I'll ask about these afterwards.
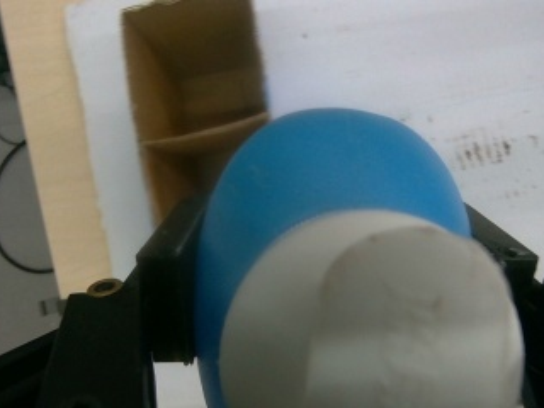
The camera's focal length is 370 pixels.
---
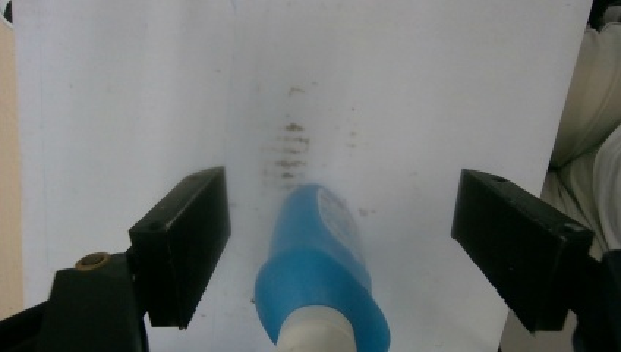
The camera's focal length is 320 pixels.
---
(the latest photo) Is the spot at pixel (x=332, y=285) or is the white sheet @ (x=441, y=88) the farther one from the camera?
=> the white sheet @ (x=441, y=88)
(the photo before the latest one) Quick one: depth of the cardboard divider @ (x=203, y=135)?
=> 272 millimeters
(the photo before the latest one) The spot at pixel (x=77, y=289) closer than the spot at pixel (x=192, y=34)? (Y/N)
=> N
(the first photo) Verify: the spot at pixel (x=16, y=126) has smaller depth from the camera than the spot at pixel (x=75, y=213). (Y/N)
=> N
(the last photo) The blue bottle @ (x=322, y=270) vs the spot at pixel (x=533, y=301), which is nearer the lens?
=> the spot at pixel (x=533, y=301)
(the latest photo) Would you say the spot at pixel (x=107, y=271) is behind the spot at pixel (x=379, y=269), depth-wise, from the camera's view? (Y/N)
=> N
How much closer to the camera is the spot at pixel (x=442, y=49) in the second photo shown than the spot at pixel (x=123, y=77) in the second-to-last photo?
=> 166 millimeters
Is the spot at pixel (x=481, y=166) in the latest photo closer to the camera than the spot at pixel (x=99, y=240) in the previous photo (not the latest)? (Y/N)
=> Y
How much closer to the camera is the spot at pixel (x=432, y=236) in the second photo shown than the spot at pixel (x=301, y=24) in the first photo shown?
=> 117 millimeters
